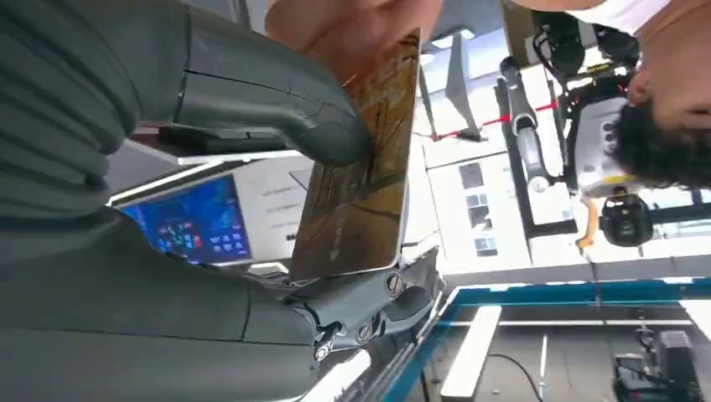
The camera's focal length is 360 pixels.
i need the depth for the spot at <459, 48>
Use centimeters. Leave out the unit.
341.8
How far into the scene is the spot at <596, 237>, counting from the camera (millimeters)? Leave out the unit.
1669
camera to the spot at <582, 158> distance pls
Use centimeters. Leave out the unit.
153.7
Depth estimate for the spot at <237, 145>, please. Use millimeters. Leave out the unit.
1032
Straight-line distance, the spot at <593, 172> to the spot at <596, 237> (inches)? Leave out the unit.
13.9
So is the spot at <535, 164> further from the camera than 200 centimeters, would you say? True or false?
False
